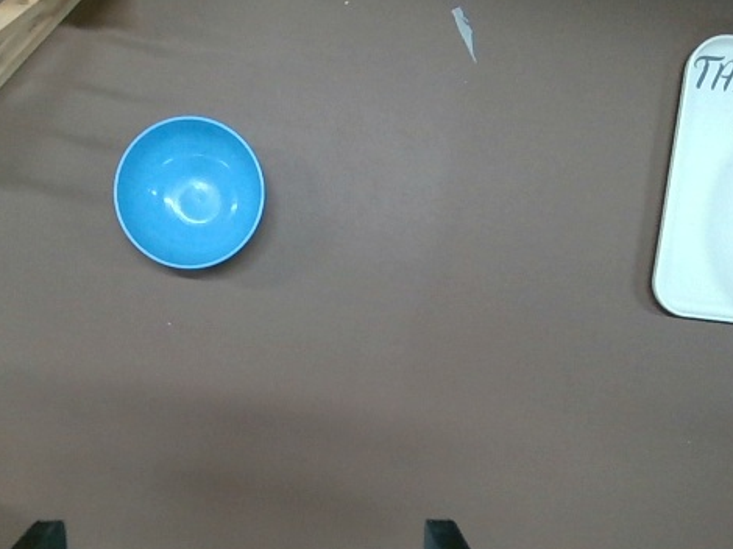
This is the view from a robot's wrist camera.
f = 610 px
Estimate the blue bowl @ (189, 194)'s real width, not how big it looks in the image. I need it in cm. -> 13.6 centimetres, roughly.
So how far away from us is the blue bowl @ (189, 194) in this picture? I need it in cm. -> Approximately 57.1 centimetres.
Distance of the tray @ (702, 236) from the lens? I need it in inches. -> The camera is 22.6 inches from the tray @ (702, 236).
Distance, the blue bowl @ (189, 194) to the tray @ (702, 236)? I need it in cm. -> approx 49.2 centimetres
